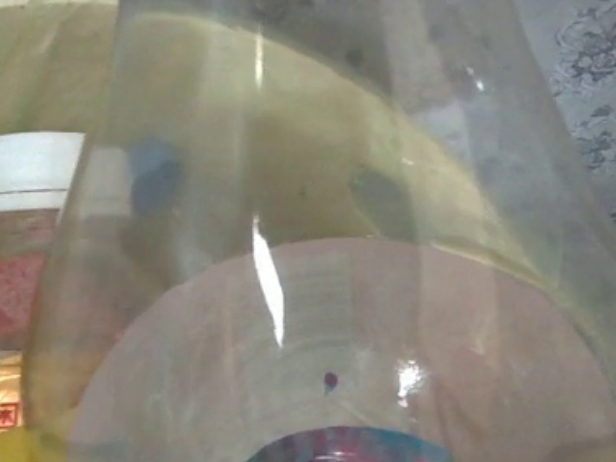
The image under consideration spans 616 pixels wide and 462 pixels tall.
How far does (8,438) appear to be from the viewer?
0.269 feet

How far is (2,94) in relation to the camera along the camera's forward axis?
20.4cm

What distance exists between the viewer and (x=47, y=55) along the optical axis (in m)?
0.198

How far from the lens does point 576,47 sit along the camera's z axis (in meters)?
0.330

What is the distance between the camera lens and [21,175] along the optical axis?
0.141 m

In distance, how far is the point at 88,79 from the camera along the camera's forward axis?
215mm

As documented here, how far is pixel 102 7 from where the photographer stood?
0.193 metres

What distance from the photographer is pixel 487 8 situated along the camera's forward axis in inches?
12.78

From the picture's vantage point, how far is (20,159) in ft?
0.466
